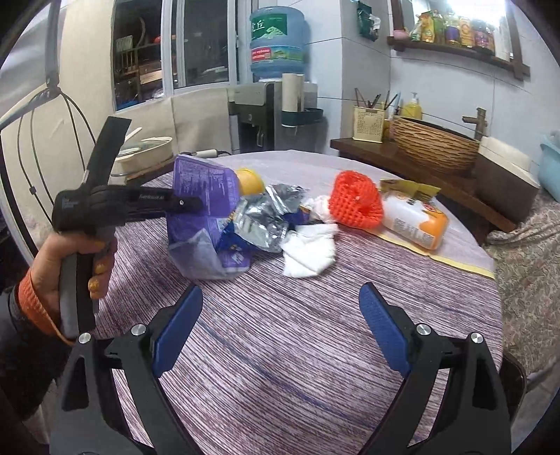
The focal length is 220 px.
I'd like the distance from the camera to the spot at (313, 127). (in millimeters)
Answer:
959 mm
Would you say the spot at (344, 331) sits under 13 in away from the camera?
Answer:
yes
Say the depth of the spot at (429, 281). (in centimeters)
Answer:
22.8 cm
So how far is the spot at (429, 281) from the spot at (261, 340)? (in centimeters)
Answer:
22.0 cm
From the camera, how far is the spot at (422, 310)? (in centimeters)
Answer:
19.5 cm
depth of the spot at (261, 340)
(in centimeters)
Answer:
18.4 cm
